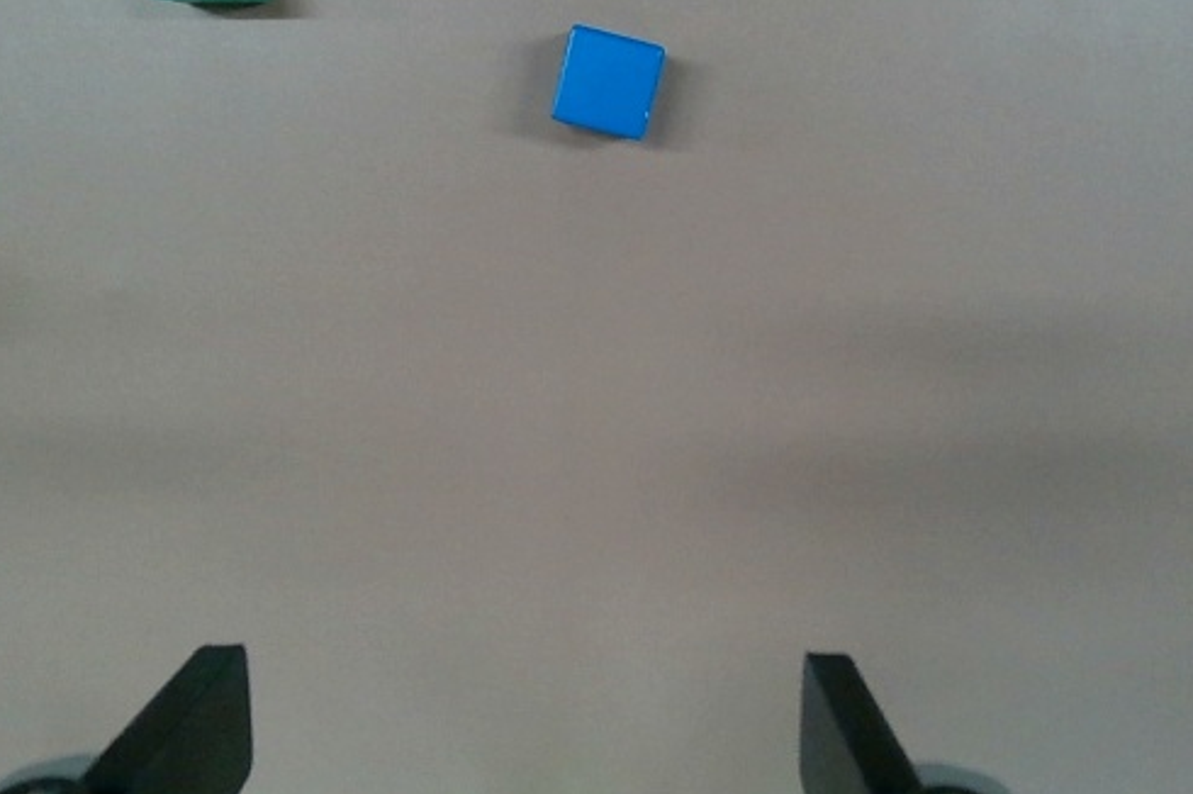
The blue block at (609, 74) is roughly five centimetres across.
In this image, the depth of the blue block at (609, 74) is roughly forty-nine centimetres.
